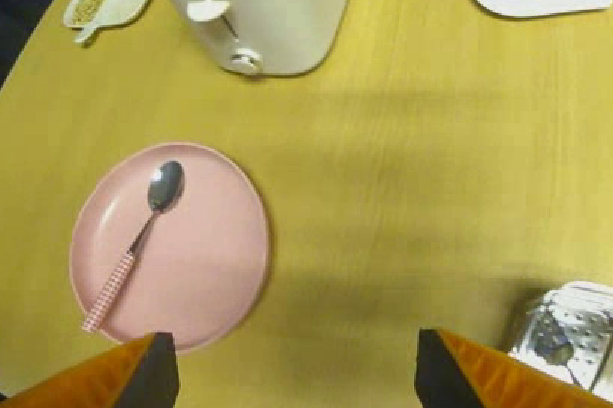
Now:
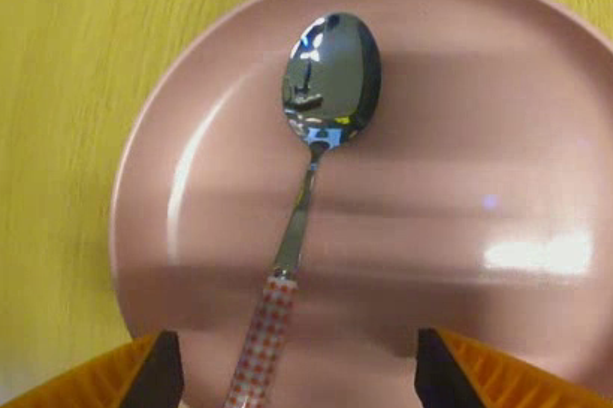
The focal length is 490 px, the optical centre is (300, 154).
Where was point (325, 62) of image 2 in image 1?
[163, 183]
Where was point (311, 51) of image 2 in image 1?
[156, 172]
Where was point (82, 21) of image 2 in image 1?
[79, 145]
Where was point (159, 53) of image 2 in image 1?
[108, 166]
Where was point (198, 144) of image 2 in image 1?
[111, 205]
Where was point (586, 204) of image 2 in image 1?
[242, 239]
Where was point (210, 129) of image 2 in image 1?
[116, 199]
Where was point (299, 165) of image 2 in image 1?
[145, 216]
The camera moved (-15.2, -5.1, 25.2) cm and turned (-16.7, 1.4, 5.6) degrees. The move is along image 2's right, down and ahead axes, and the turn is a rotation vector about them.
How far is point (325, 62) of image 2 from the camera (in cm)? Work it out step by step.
In image 1: (163, 183)
Lens distortion: too large to triangulate
Depth: about 17.4 cm
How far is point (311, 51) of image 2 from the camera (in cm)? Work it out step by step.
In image 1: (156, 172)
Lens distortion: too large to triangulate
Depth: about 17.6 cm
